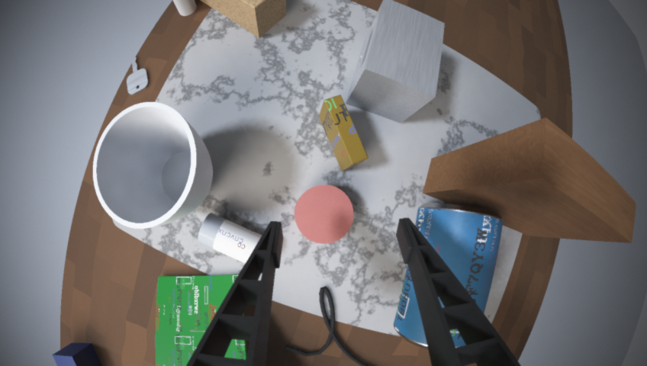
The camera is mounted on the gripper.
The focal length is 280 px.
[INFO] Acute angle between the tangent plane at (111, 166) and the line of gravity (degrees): 3
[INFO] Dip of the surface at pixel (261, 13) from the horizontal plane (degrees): 90
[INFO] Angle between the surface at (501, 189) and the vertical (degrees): 0
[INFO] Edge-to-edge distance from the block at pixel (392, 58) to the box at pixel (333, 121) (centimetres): 1.5
